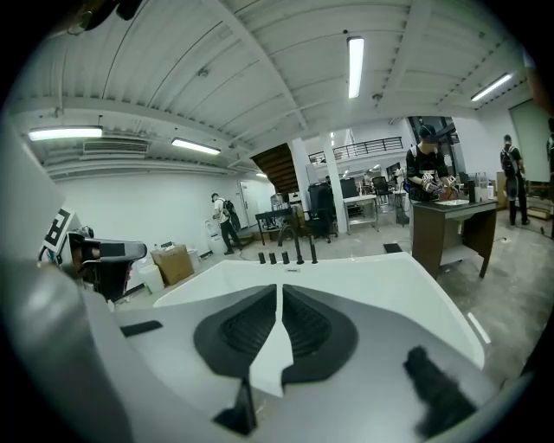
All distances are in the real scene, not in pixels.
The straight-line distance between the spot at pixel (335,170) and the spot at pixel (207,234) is 4.0 m.
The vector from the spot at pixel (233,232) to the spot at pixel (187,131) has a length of 2.7 m.
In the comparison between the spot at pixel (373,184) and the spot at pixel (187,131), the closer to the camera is the spot at pixel (187,131).
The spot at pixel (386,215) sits 2.9 m from the camera.
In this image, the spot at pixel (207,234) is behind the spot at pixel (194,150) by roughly 0.8 m.
